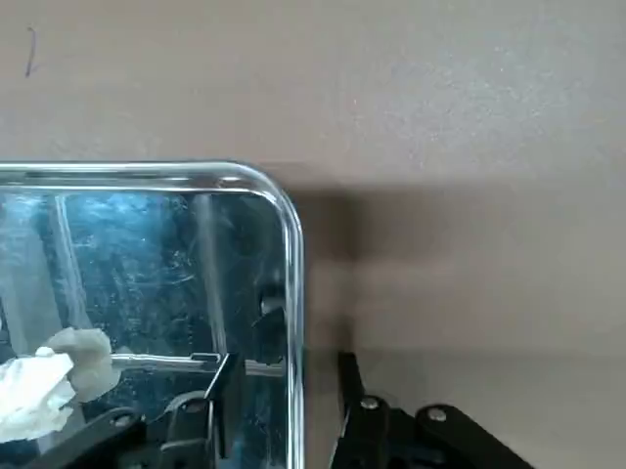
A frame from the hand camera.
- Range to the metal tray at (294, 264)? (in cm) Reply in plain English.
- The depth of the metal tray at (294, 264) is 14.9 centimetres.
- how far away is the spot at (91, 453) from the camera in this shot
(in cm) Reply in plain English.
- Measured from the camera, the spot at (91, 453) is 8.9 centimetres away.
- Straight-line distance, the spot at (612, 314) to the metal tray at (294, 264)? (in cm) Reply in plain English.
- The vector from the spot at (612, 314) to the metal tray at (294, 264) has a length of 11.6 centimetres.
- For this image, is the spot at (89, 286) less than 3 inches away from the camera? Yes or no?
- No
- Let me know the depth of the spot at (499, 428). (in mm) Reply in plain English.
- Measured from the camera, the spot at (499, 428) is 148 millimetres away.
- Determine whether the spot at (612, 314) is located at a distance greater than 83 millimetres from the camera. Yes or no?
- Yes
